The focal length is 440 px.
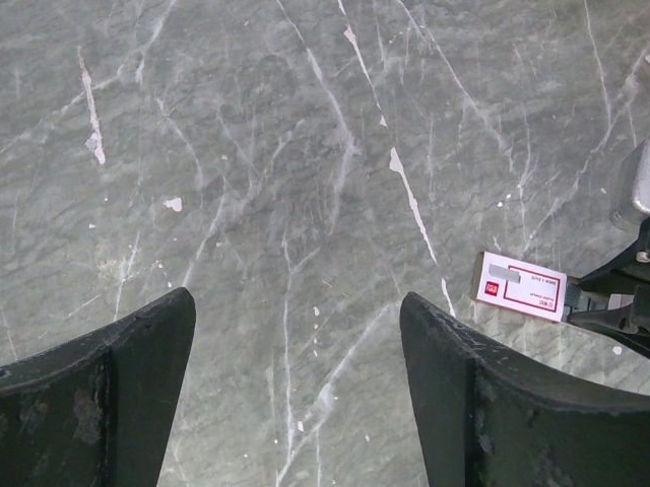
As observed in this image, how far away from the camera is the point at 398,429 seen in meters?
0.318

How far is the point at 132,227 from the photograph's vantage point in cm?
32.7

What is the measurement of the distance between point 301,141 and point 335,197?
0.054 m

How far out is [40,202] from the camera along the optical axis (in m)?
0.324

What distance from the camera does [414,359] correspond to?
12.9cm

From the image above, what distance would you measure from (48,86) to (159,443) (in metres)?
0.339

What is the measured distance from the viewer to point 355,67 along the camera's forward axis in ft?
1.223

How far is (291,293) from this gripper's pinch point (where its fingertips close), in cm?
18.3

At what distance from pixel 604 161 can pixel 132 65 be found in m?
0.405

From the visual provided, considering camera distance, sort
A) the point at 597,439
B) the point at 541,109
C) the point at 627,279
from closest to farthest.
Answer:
the point at 597,439 → the point at 627,279 → the point at 541,109

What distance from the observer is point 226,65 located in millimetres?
361

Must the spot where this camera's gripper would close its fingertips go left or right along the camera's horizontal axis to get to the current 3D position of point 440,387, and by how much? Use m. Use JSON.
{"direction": "right", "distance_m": 0.037}

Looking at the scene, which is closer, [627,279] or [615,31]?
[627,279]

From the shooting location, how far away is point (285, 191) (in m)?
0.345

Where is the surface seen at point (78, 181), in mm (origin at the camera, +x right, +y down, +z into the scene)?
(-189, -48, 330)

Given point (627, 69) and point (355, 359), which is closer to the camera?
point (355, 359)

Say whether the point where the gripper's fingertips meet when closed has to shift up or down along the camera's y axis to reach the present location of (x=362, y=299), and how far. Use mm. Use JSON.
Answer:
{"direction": "down", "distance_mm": 24}

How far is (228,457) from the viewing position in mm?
303

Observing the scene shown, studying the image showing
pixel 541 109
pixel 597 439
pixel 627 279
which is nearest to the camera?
pixel 597 439

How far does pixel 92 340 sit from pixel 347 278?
25.1cm

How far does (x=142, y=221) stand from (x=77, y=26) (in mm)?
178

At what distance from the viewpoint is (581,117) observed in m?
0.385

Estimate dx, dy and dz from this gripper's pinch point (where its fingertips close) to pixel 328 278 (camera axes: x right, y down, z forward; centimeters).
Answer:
(1.2, 0.8, 18.6)

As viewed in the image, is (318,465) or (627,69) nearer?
(318,465)

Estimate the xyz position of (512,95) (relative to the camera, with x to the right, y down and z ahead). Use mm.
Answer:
(162, -128, 382)

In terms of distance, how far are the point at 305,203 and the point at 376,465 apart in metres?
0.200

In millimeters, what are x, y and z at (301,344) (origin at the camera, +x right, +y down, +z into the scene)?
(-18, 75, 323)
